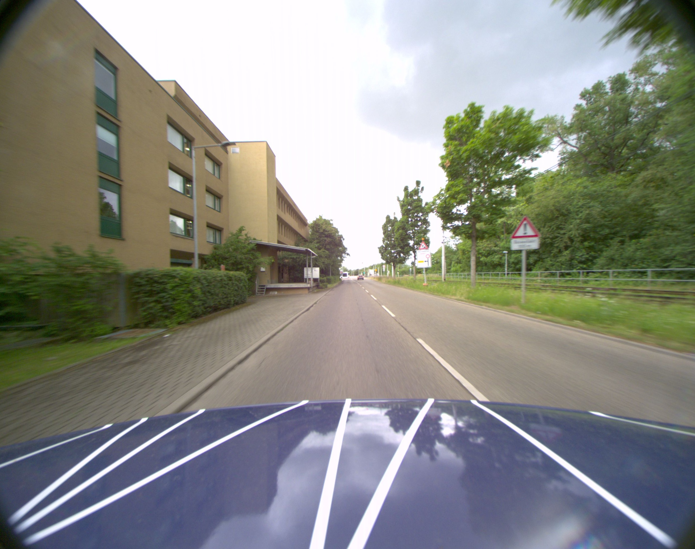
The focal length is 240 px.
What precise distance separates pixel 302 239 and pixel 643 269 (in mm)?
41455

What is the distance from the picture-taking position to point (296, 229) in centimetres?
3850

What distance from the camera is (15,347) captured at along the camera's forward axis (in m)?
6.30

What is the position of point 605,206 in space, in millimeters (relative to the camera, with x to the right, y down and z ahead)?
(23000, -6351, 21883)

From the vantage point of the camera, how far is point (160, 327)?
7.52 m

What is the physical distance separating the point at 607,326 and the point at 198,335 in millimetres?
10572

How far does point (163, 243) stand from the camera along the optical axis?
46.1 ft

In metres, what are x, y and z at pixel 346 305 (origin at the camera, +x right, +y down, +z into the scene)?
(-0.11, 1.53, 13.03)

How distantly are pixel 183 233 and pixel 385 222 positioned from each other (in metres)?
29.7

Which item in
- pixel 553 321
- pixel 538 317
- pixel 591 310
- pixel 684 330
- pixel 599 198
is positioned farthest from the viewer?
pixel 599 198

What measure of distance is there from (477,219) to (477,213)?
0.87 metres

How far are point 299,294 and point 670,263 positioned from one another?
1017 inches

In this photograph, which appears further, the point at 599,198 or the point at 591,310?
the point at 599,198

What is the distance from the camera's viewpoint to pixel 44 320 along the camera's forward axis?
24.4 ft

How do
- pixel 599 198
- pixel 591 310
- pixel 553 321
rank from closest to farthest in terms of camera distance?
1. pixel 591 310
2. pixel 553 321
3. pixel 599 198

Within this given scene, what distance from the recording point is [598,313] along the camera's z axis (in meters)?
6.55

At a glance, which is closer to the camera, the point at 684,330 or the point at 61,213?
the point at 684,330

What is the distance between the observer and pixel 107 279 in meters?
7.16

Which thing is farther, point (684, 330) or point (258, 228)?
point (258, 228)

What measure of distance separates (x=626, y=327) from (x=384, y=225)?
113ft

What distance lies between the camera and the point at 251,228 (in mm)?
21840

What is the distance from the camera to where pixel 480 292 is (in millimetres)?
12058

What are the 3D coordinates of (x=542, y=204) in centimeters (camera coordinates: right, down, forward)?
(1837, -688, 2322)
